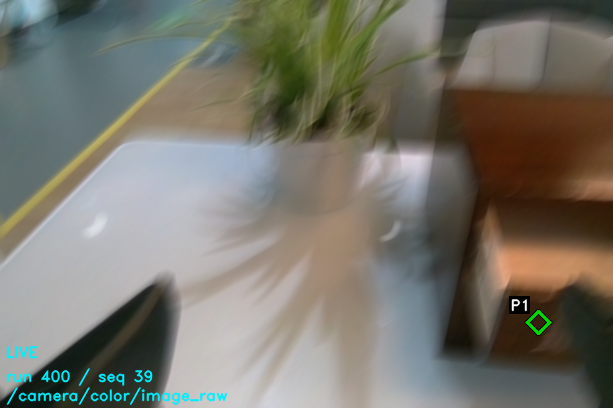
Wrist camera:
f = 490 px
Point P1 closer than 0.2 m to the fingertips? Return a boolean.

false

